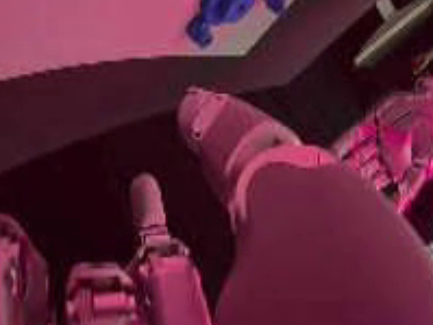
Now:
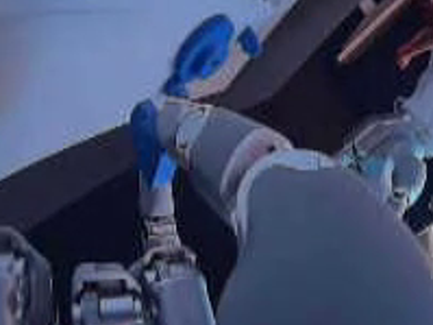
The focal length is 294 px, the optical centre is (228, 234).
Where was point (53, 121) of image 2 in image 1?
[78, 24]
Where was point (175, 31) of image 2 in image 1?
out of view
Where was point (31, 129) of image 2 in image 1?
[55, 25]
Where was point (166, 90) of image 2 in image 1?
[190, 30]
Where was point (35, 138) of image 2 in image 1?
[58, 39]
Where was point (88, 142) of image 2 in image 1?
[107, 68]
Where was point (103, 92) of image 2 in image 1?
[130, 9]
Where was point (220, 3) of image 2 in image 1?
out of view
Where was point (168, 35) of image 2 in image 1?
out of view
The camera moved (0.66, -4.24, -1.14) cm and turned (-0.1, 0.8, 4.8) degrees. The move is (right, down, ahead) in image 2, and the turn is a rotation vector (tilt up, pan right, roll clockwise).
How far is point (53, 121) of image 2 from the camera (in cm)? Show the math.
In image 1: (78, 24)
Lens distortion: too large to triangulate
Estimated depth ≈ 17.1 cm
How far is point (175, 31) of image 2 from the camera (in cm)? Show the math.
In image 1: out of view, so can't triangulate
Estimated depth ≈ 19.9 cm
